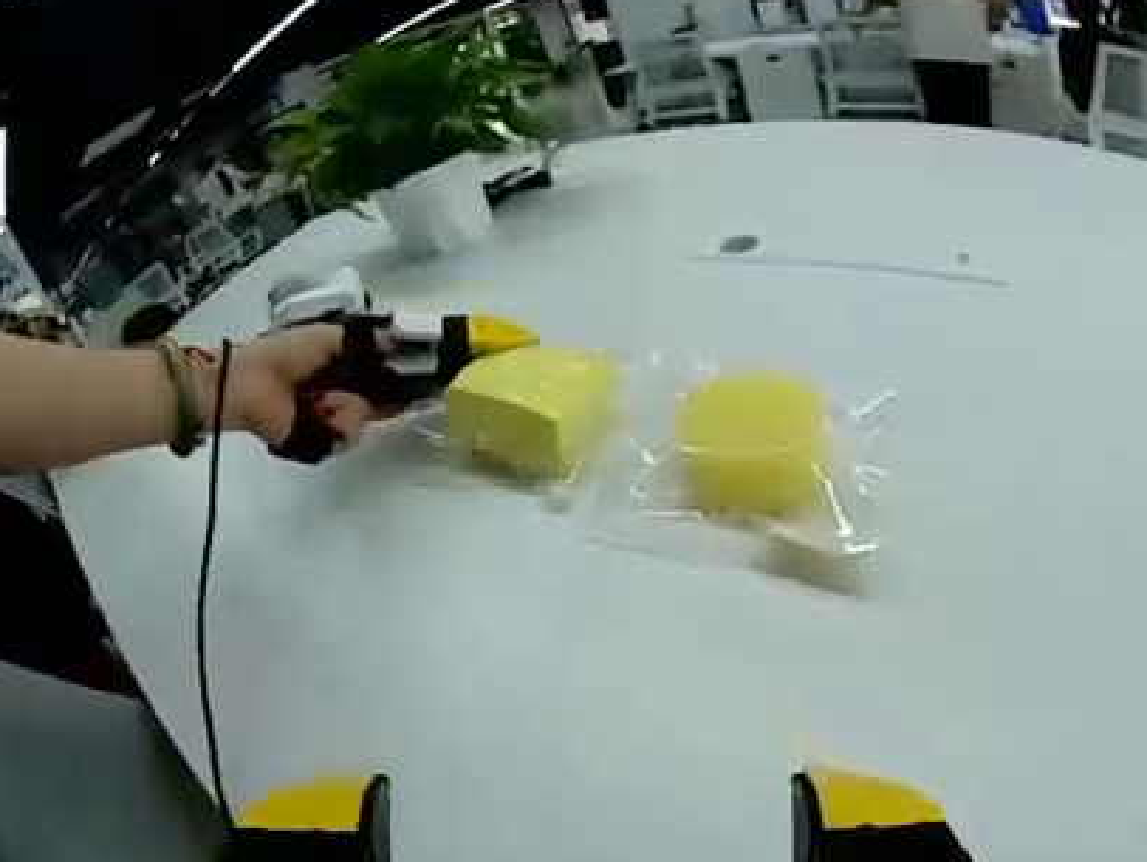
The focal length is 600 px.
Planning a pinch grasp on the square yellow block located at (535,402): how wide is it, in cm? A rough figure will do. 11 cm
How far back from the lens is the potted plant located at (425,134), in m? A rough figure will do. 0.63 m
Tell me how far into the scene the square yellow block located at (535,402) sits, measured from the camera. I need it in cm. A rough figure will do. 34 cm
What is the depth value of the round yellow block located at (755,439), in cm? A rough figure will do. 28 cm
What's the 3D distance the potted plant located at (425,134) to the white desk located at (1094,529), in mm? 798 mm
